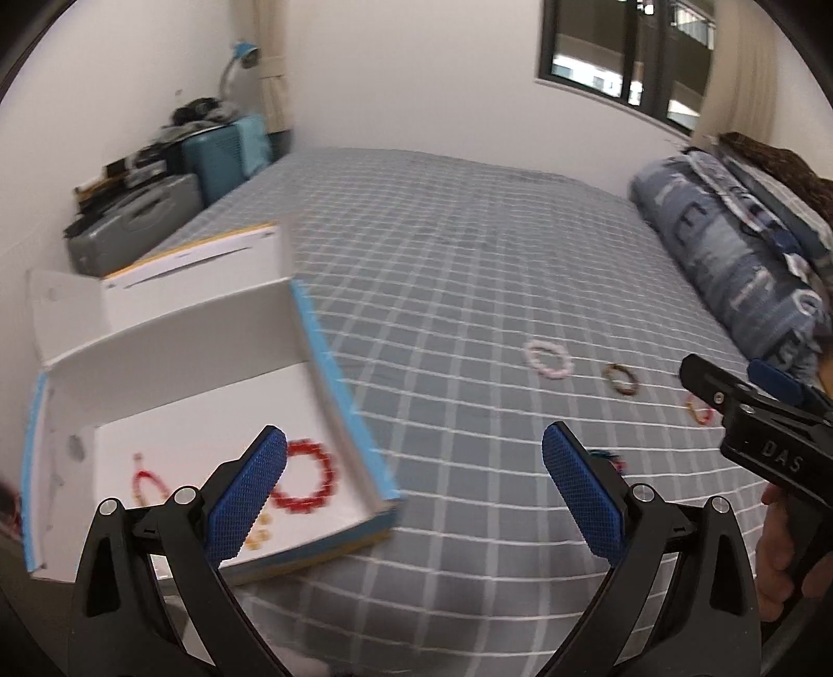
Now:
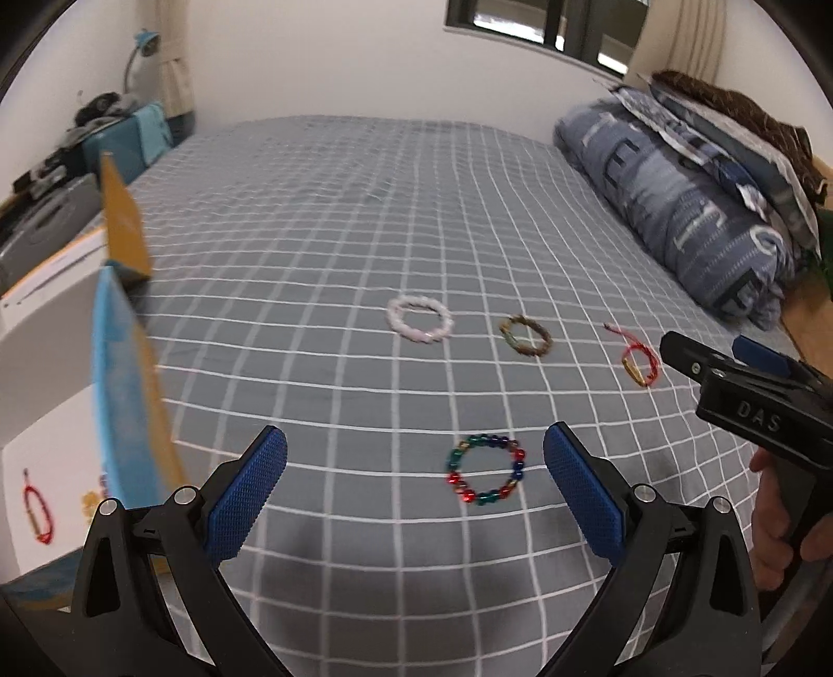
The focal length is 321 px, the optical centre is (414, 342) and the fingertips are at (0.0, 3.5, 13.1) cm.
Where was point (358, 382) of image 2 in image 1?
[510, 405]
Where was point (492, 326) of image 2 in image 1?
[597, 370]
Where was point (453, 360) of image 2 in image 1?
[575, 394]
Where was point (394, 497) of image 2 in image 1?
[538, 494]
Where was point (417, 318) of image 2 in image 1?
[545, 359]
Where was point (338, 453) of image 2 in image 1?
[501, 458]
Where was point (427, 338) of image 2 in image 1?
[557, 375]
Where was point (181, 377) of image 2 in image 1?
[350, 388]
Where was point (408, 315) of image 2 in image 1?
[539, 356]
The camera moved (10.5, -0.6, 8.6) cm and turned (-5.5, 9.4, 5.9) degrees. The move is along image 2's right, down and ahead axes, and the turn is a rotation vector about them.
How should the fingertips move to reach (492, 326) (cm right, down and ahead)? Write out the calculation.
In image 1: (597, 370)
Lens distortion: too large to triangulate
Depth ≈ 34.9 cm
Right of the camera ≈ 8.7 cm
Down from the camera ≈ -1.8 cm
Offset = (right, down, depth) − fingertips = (8.7, -1.8, 34.9) − (0.0, 3.5, 13.1) = (8.7, -5.3, 21.8) cm
Would closing now pinch that exact spot? no
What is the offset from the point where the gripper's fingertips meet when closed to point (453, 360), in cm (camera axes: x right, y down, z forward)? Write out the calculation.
In image 1: (575, 394)
Lens distortion: too large to triangulate
Depth ≈ 30.8 cm
Right of the camera = (x − centre x) × depth / focal length = (453 − 414) × 30.8 / 321 = 3.7 cm
Down from the camera = (y − centre y) × depth / focal length = (360 − 342) × 30.8 / 321 = 1.7 cm
Offset = (right, down, depth) − fingertips = (3.7, 1.7, 30.8) − (0.0, 3.5, 13.1) = (3.7, -1.8, 17.7) cm
Would closing now pinch that exact spot? no
